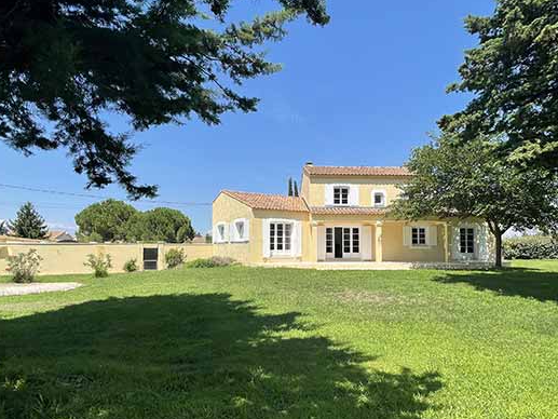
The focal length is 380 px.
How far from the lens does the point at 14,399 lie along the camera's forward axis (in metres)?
3.61

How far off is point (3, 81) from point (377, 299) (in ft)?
27.3

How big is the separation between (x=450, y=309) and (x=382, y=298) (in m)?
1.86

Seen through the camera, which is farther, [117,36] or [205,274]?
[205,274]

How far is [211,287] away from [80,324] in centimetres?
528

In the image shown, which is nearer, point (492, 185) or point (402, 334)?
point (402, 334)

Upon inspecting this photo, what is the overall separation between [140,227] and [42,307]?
38.5 metres

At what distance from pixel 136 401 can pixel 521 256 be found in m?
36.0

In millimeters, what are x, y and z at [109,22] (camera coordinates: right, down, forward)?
(-1872, -2066, 4532)

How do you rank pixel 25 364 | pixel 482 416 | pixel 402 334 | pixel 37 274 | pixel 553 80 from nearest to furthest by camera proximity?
pixel 482 416 → pixel 25 364 → pixel 402 334 → pixel 553 80 → pixel 37 274

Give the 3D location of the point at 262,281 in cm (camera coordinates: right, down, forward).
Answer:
(-54, 261, 1369)

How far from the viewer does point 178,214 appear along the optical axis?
50.0 m

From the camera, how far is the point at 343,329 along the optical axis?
21.4 feet

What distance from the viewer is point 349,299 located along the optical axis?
9607mm

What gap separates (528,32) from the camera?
836 cm

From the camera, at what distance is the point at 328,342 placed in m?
5.75

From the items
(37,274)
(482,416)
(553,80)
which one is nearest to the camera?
(482,416)

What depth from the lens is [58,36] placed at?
368cm

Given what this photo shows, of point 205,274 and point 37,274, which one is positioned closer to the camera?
point 205,274

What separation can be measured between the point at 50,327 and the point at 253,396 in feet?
17.6

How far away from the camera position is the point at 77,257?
70.2ft

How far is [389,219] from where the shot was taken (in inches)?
916

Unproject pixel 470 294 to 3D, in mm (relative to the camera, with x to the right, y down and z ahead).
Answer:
(5209, 2327, 10072)
